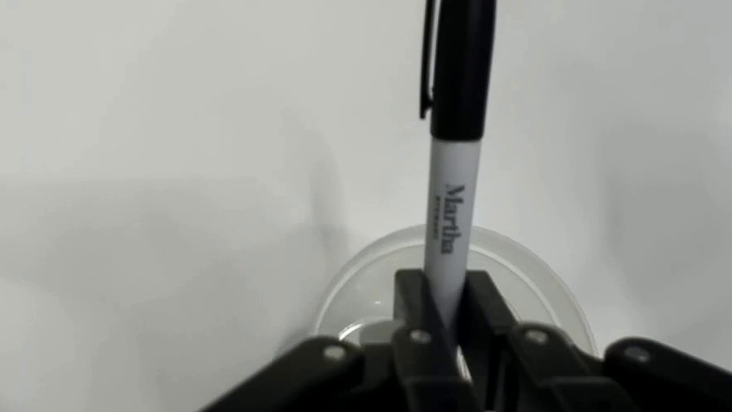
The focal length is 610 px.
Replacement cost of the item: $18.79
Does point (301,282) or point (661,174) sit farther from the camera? Point (661,174)
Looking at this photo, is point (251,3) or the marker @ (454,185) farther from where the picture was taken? Point (251,3)
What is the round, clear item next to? The black gripper fingers
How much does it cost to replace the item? Replacing the item costs $18.79.
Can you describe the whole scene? A black gripper holds a white pen or marker with a black cap and the word "Martha" printed on its side. Behind the gripper is a round, clear or whitish item, partly hidden from view. The background is a plain, pale surface with soft shadows.
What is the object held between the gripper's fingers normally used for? Writing or marking
